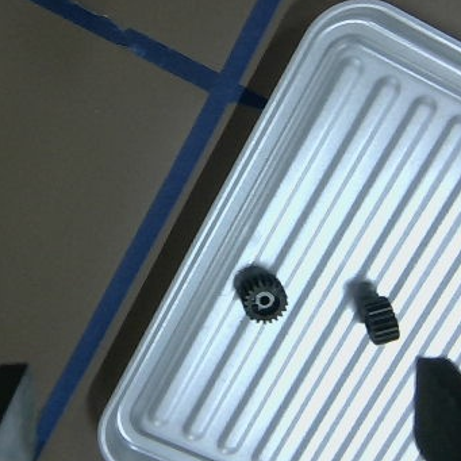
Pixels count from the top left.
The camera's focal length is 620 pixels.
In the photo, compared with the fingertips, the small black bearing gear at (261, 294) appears higher.
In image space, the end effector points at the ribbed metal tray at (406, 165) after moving up.
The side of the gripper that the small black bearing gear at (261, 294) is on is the right.
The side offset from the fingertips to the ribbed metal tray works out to 9.7 cm right.
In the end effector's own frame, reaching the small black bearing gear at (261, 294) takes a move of 2.9 cm right, 2.2 cm down and 13.4 cm forward.
